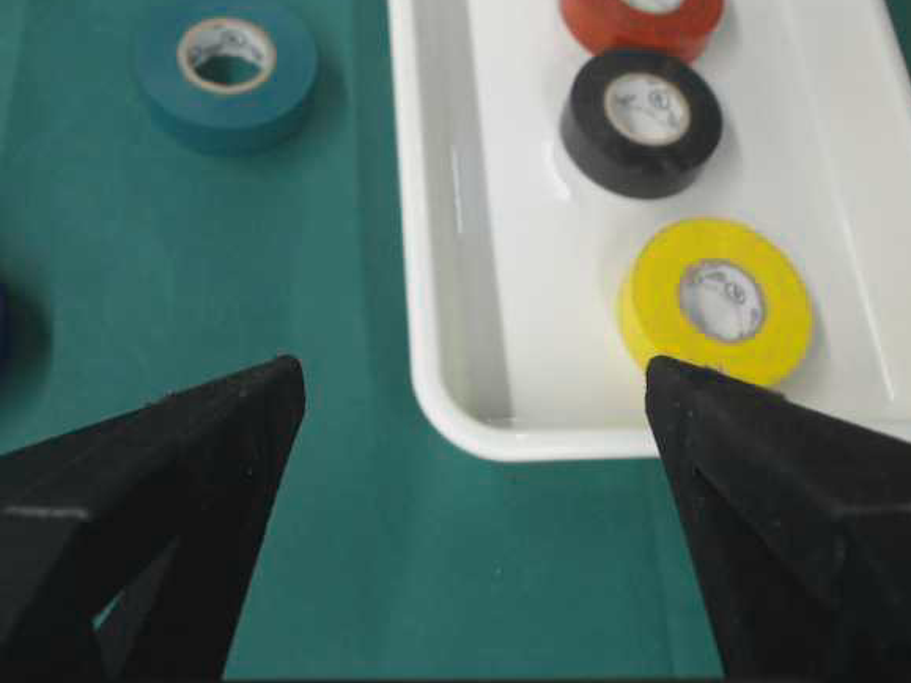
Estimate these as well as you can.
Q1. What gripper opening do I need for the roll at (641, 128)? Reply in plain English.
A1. The breadth of the roll at (641, 128) is about 0.06 m.

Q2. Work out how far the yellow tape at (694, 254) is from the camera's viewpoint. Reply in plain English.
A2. Seen from the camera, the yellow tape at (694, 254) lies at a depth of 0.40 m.

